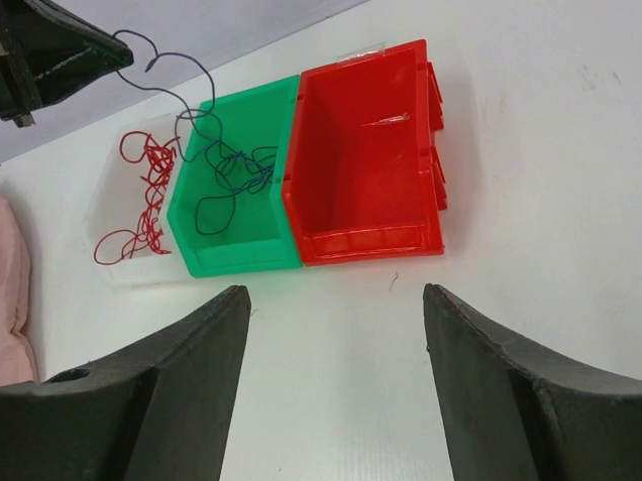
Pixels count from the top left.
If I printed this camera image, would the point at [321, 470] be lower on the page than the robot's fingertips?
yep
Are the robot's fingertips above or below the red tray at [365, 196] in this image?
below
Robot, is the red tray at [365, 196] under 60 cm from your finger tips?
yep
